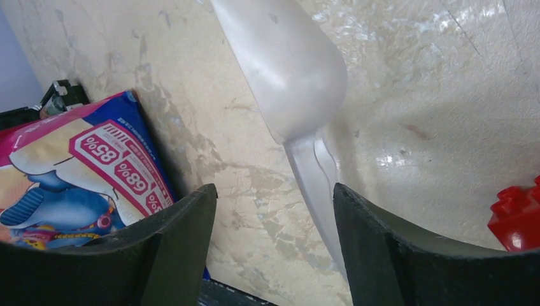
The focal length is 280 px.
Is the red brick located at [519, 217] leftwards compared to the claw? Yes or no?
No.
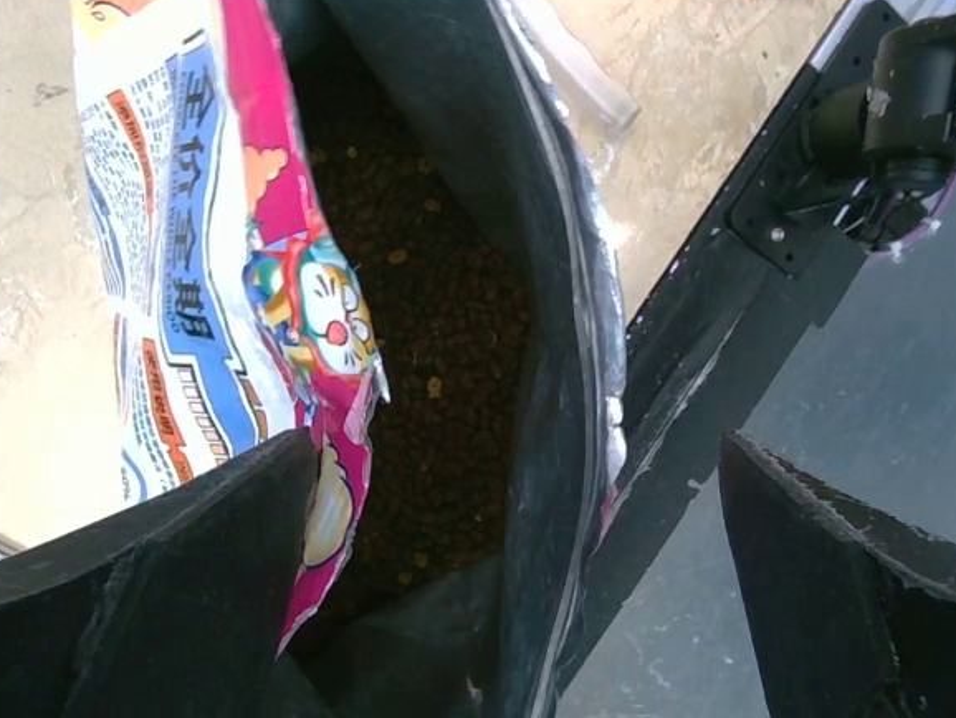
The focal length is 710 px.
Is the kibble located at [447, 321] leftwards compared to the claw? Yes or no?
Yes.
